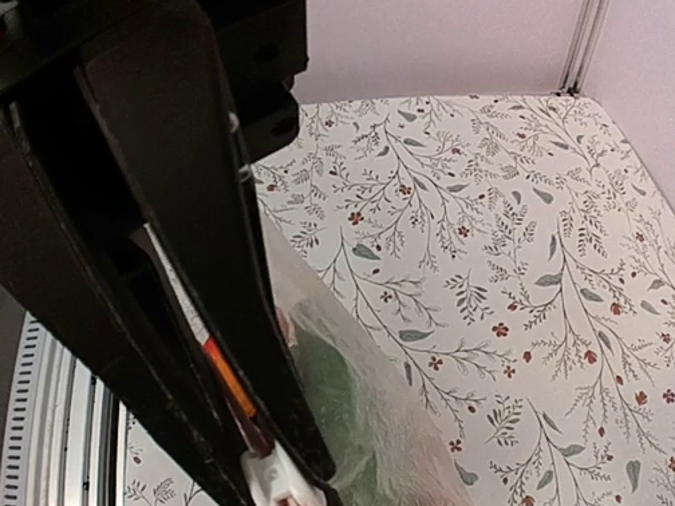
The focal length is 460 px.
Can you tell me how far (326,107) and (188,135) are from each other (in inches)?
24.80

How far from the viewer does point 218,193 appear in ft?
0.21

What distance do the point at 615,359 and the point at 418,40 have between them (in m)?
0.53

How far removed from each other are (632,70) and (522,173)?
0.890ft

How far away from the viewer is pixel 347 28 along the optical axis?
2.044ft

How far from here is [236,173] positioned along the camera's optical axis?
0.212 ft

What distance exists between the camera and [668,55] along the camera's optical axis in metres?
0.48

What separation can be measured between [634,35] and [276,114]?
27.55 inches

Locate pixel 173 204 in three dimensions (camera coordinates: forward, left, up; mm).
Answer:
(62, 23, 7)

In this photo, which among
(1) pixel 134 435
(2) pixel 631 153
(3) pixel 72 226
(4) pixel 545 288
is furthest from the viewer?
(2) pixel 631 153

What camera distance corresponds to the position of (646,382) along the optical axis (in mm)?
399

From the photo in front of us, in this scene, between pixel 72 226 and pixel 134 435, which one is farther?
pixel 134 435

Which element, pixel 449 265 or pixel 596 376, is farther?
pixel 449 265

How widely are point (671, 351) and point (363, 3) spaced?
1.980ft

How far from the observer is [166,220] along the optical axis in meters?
0.06

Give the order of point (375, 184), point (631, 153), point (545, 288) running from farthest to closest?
point (631, 153) > point (375, 184) > point (545, 288)

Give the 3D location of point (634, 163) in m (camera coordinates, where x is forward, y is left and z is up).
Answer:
(0.587, -0.451, 0.138)

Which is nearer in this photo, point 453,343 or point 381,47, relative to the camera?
point 453,343

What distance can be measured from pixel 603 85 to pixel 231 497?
2.681ft

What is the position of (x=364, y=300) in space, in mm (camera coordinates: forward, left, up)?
(469, -28, -49)

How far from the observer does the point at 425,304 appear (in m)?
0.46

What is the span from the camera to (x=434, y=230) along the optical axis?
0.52 m

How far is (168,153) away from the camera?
0.06 metres
